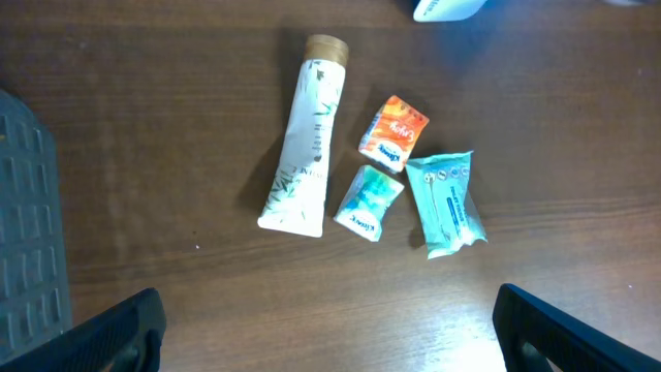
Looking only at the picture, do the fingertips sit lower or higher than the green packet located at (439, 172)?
The fingertips are lower in the picture.

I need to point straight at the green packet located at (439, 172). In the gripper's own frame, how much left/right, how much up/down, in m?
The alignment correction needed for the green packet located at (439, 172) in the gripper's frame is 0.124 m right and 0.082 m down.

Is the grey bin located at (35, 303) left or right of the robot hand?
Looks like left.

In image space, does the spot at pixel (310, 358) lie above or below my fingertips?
In the image, the spot at pixel (310, 358) is below the fingertips.

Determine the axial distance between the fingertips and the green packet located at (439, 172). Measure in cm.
28.4 cm from the fingertips.

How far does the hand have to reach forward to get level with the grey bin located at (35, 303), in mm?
The grey bin located at (35, 303) is 124 mm ahead.

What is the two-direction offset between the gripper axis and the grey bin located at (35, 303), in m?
The alignment correction needed for the grey bin located at (35, 303) in the gripper frame is 0.234 m left and 0.126 m down.

